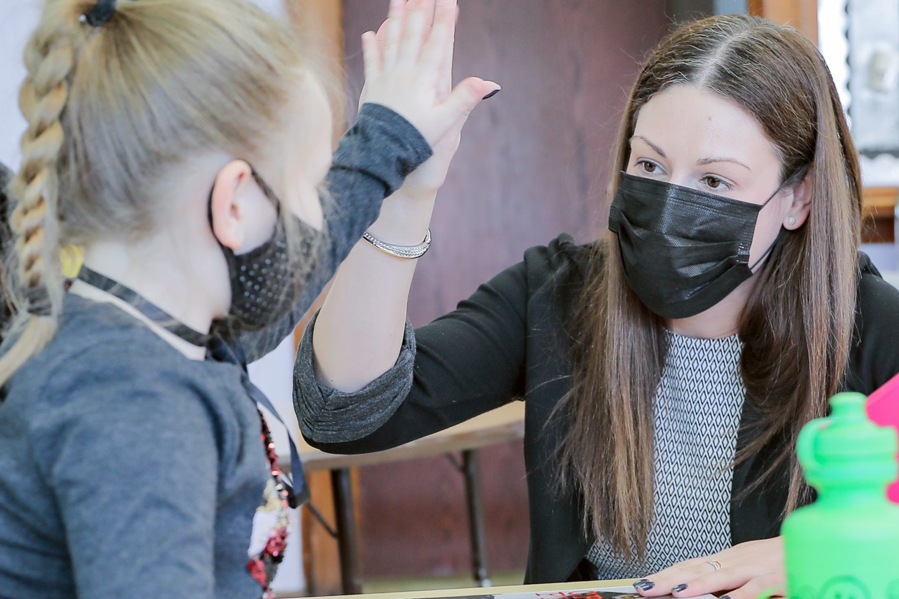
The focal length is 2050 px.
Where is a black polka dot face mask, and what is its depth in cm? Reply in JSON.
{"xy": [268, 270], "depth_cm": 124.3}
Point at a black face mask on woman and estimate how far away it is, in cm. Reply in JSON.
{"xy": [682, 243], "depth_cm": 173.1}
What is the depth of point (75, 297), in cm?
119.7
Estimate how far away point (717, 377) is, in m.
1.789
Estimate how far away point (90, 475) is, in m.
1.089
